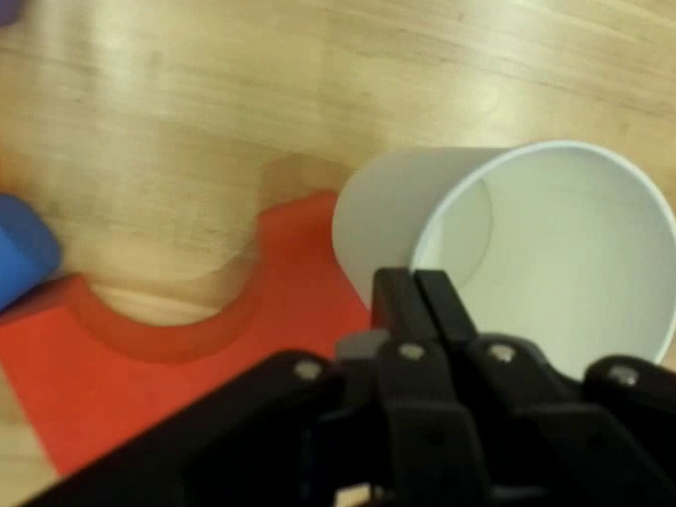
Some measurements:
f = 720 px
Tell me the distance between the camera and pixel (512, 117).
The camera is 31.0 centimetres from pixel (512, 117).
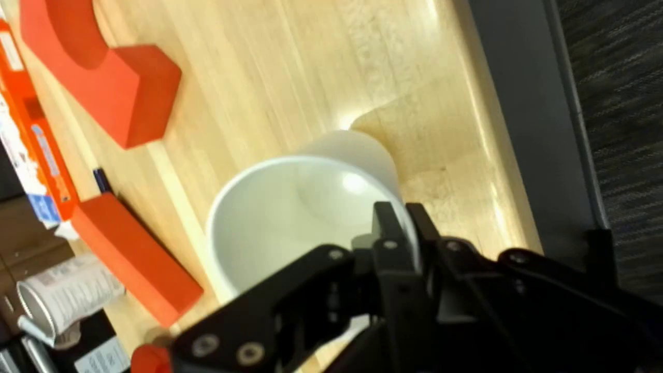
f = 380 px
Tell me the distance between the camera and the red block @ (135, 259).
The camera is 36.5 centimetres from the red block @ (135, 259).
